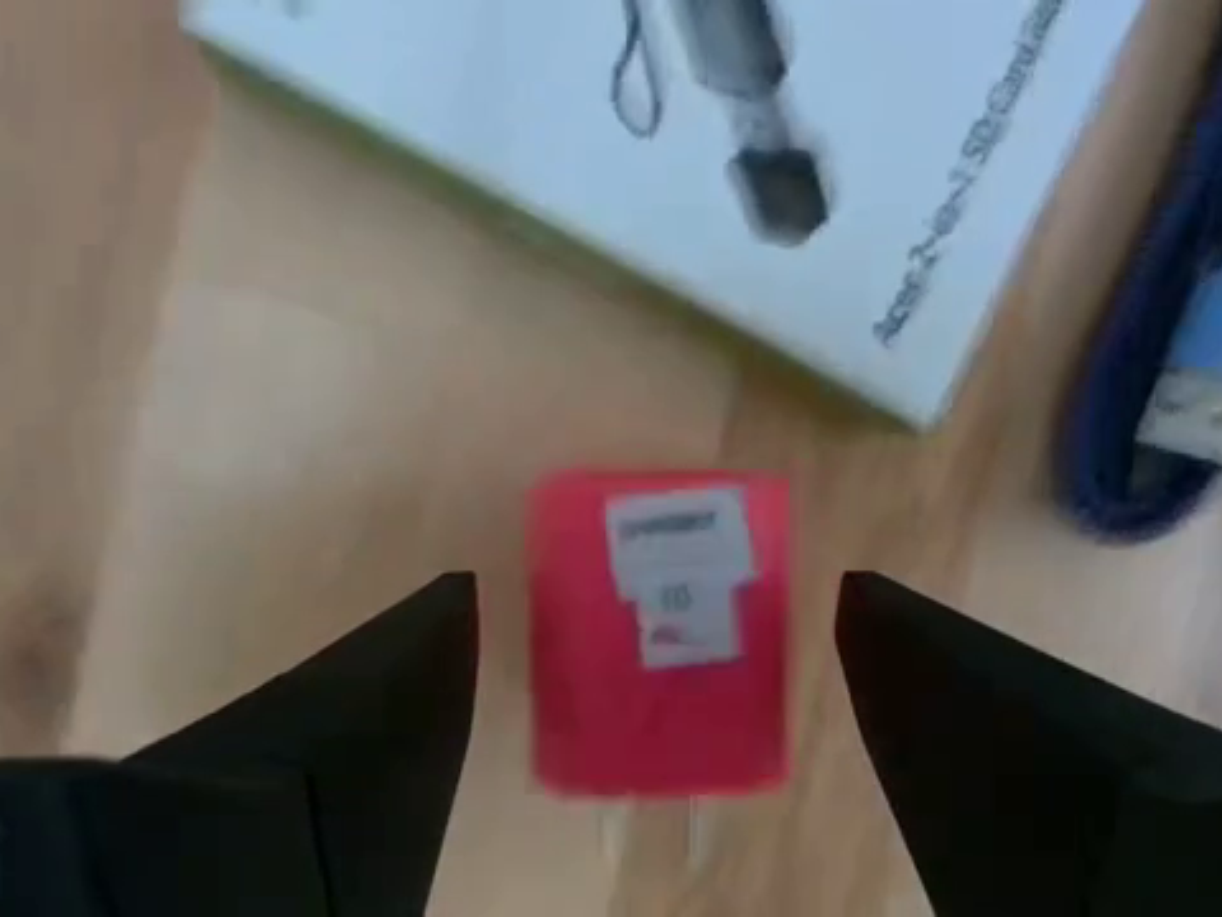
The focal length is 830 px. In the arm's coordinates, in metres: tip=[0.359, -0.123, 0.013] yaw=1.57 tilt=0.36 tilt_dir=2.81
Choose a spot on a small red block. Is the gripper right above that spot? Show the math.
Small red block: pixel (660, 640)
Going straight down, the gripper lands at: (668, 611)
Gap right in the picture ~ -0.003 m
Gap up in the picture ~ -0.002 m
Picture right, in the arm's axes = (cos(yaw), sin(yaw)) = (cos(1.57), sin(1.57)) = (0.001, 1.000)
Picture up, in the arm's axes = (-sin(yaw), cos(yaw)) = (-1.000, 0.001)
Move = gap right * picture right + gap up * picture up = -0.003 * (0.001, 1.000) + (-0.002) * (-1.000, 0.001) = (0.002, -0.003) m
New position = tip + move = (0.359, -0.123) + (0.002, -0.003) = (0.361, -0.126) m
Length of the move = sqrt(0.002**2 + (-0.003)**2) = 0.004 m
Lined up (within 0.02 m)? 0.004 < 0.02, so yes
